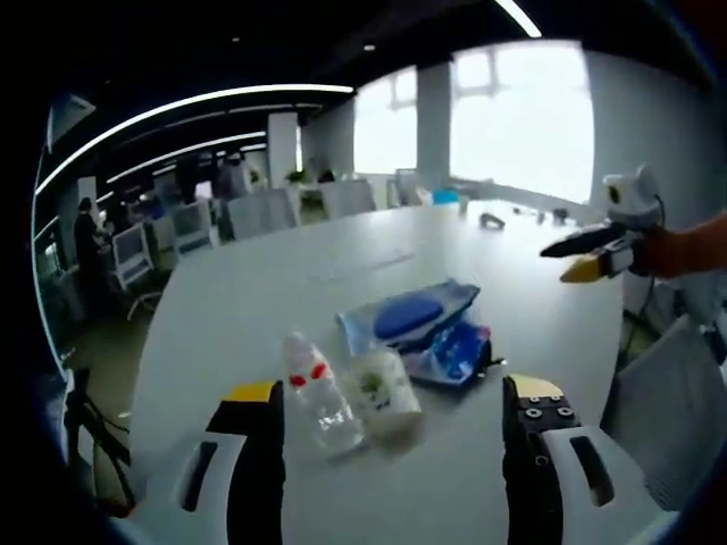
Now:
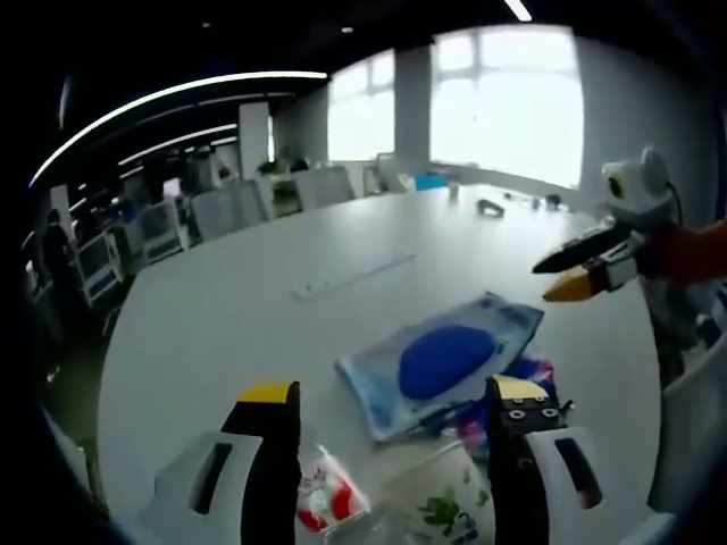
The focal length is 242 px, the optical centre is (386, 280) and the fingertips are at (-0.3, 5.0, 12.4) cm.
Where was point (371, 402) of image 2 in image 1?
[353, 337]
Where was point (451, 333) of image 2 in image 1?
[415, 301]
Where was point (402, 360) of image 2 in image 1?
[378, 315]
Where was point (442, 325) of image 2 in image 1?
[410, 296]
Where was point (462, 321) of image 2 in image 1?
[425, 295]
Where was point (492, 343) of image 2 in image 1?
[440, 308]
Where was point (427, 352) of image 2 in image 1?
[395, 311]
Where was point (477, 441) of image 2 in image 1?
[415, 364]
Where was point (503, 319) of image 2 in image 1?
[452, 293]
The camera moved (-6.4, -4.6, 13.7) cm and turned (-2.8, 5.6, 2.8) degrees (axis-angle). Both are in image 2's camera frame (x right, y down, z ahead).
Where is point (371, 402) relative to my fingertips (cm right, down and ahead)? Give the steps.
Match in image 1: (353, 337)
Lens distortion: too large to triangulate
Depth ≈ 20.8 cm
Right of the camera ≈ -1.4 cm
Down from the camera ≈ 11.6 cm
From the fingertips = (right, down, depth) - fingertips = (-1.4, 11.6, 20.8) - (-0.3, 5.0, 12.4) = (-1.1, 6.6, 8.4) cm
Would the fingertips close on that exact spot? no
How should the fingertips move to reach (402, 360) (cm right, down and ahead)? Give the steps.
Match in image 1: (378, 315)
Lens distortion: small
Without the rotation = (378, 315) rotated by (2.8, -5.6, -2.8) degrees = (356, 304)
Shift in y = 304 - 360 = -56 px
Pixels from centre = 304 - 280 = 24 px
Depth = (focal length * move down - pixels from centre * move ahead) / shift = (242 * (-4.6) - 24 * 13.7) / (-56) = (-1113.2 - 328.8) / (-56) = -1442 / (-56) = 25.8 cm
Right of the camera ≈ 1.8 cm
Down from the camera ≈ 8.9 cm
From the fingertips = (right, down, depth) - fingertips = (1.8, 8.9, 25.8) - (-0.3, 5.0, 12.4) = (2.1, 3.9, 13.4) cm
Would the fingertips close on that exact spot? no
